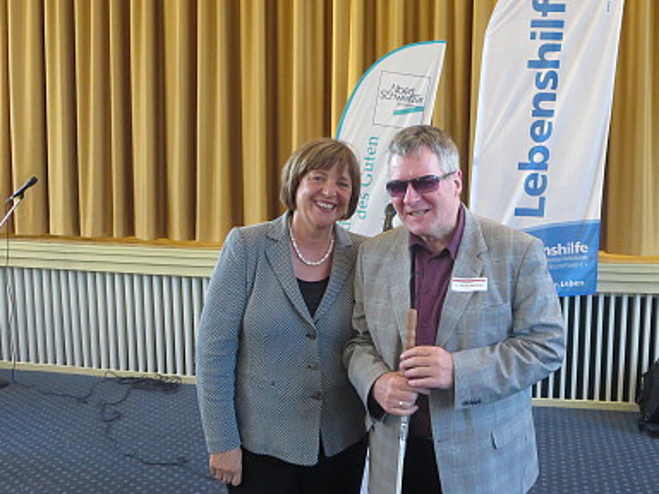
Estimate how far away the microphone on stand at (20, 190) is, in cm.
485.2
